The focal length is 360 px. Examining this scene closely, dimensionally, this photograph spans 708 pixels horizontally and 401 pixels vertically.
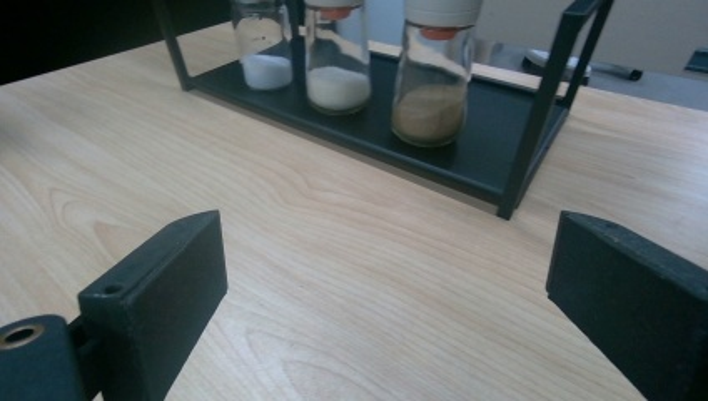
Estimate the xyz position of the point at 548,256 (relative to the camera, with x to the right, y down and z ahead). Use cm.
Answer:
(12.7, 3.6, 23.5)

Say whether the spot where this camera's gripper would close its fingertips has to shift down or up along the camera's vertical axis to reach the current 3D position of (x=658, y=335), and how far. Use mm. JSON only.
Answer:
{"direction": "down", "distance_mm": 18}

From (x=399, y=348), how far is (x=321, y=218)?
110 millimetres

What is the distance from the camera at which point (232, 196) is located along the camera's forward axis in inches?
11.17

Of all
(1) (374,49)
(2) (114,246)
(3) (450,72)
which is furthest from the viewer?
(1) (374,49)

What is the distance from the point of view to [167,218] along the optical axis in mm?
265

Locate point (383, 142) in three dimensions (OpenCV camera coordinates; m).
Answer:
(0.027, -0.052, 0.327)

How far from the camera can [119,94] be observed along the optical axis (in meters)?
0.45

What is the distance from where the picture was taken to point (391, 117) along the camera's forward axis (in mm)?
362

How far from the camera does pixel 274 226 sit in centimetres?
25.6

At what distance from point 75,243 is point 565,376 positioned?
1.006 ft

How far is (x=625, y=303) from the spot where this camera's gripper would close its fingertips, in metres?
0.06

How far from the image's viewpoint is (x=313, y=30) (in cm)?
32.9

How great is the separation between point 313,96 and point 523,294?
265 millimetres

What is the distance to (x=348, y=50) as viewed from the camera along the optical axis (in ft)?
1.09

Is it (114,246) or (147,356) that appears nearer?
(147,356)

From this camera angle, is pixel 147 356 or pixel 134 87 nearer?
pixel 147 356

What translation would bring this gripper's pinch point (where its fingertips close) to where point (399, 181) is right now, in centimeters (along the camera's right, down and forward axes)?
(2.9, -2.3, 18.5)

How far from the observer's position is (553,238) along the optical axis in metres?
0.25

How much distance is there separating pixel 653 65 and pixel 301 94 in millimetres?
1412

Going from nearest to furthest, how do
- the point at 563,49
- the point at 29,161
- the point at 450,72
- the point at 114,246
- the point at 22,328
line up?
the point at 22,328 → the point at 563,49 → the point at 114,246 → the point at 450,72 → the point at 29,161

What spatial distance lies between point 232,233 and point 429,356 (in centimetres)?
15.1

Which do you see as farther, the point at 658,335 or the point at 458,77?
the point at 458,77

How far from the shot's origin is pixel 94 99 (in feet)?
1.42

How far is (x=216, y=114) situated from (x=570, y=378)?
385mm

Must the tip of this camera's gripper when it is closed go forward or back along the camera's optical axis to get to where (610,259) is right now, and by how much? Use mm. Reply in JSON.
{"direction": "back", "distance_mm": 37}

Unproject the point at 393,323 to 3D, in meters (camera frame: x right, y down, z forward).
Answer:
(0.022, 0.066, 0.197)
